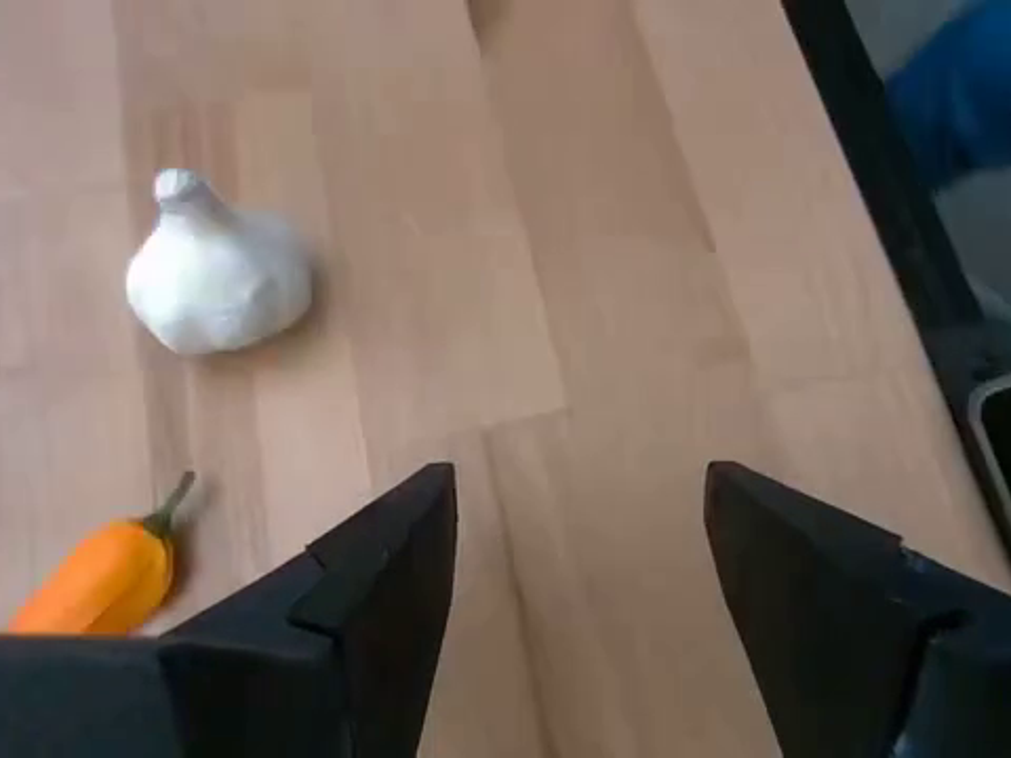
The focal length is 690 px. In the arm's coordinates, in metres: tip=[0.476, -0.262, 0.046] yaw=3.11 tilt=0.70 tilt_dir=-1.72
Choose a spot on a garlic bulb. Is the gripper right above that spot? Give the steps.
Garlic bulb: at (222, 274)
Going straight down, the gripper lands at: (547, 539)
Offset right in the image ≈ -0.068 m
Offset up in the image ≈ 0.047 m
Image right, in the arm's axes = (cos(yaw), sin(yaw)) = (cos(3.11), sin(3.11)) = (-1.000, 0.032)
Image up, in the arm's axes = (-sin(yaw), cos(yaw)) = (-0.032, -1.000)
Move = offset right · image right + offset up · image up = -0.068 · (-1.000, 0.032) + 0.047 · (-0.032, -1.000) = (0.066, -0.049) m
New position = tip + move = (0.476, -0.262) + (0.066, -0.049) = (0.542, -0.311) m
Length of the move = √(0.066² + (-0.049)²) = 0.082 m
Lined up (within 0.02 m)? 0.082 ≥ 0.02, so no
